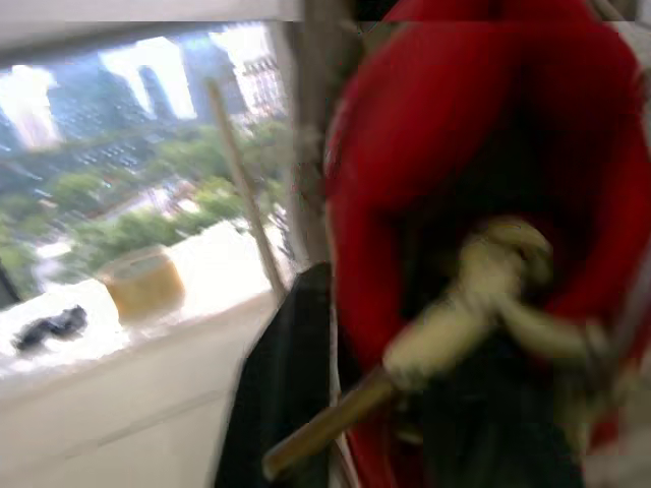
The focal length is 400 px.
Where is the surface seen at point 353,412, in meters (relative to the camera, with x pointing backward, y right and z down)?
(-0.056, 0.003, 0.023)

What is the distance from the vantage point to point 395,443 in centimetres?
6.6

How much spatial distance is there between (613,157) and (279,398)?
6.2 cm

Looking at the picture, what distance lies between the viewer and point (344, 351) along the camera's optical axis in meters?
0.066

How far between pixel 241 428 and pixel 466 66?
0.061 meters

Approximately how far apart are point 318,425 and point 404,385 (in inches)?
0.52

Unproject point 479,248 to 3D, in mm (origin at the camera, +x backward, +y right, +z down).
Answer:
(-62, 22, 1)

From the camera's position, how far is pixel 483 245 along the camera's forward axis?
0.062 meters

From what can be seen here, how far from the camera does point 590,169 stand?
6.3cm

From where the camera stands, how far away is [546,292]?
60 mm

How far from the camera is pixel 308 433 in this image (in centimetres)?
5.5

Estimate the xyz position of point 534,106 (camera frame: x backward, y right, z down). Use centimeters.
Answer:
(-6.2, 3.1, -2.2)

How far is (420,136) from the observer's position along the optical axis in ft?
0.190

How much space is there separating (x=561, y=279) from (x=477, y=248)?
0.013 metres

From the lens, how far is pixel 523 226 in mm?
63

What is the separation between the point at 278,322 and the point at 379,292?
0.065 feet

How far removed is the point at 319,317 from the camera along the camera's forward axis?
2.79 inches

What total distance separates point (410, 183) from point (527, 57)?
0.025m
